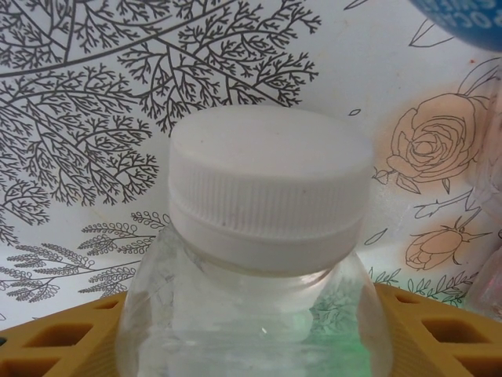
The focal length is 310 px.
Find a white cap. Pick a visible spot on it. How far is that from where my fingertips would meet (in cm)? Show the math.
Where the fingertips would meet: pixel (253, 303), depth ≈ 9.3 cm
White cap: pixel (269, 181), depth ≈ 6.0 cm
Forward = object depth − fingertip depth = 6.0 − 9.3 = -3.3 cm
Right of the fingertips ≈ 0.2 cm
Down from the fingertips ≈ -3.6 cm
Straight-line distance = √(forward² + right² + down²) = √((-3.3)² + 0.2² + (-3.6)²) = 4.9 cm
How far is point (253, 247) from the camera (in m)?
0.065
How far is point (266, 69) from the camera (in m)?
0.077
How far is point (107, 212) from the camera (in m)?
0.098
